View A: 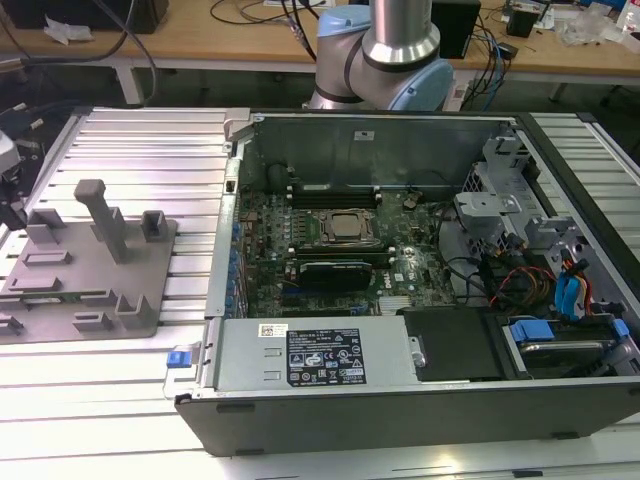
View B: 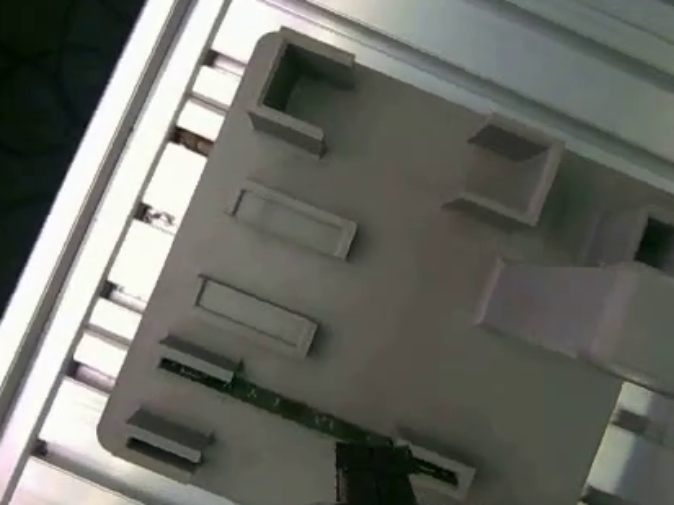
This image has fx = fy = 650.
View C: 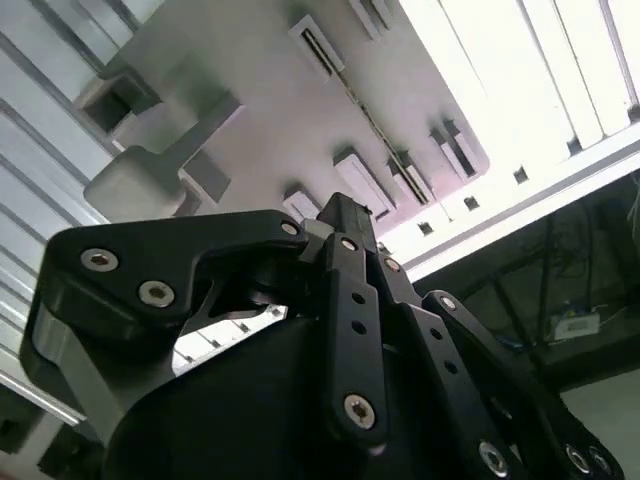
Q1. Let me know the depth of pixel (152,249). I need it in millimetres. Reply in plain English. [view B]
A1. The distance from the camera to pixel (152,249) is 302 mm.

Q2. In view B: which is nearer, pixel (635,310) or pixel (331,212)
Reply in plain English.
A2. Between pixel (635,310) and pixel (331,212), the one closer to the camera is pixel (635,310).

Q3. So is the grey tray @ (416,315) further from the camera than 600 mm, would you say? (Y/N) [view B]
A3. N

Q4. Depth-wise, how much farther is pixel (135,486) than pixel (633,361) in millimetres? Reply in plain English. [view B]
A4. The camera's distance to pixel (135,486) is greater than its distance to pixel (633,361) by 140 mm.

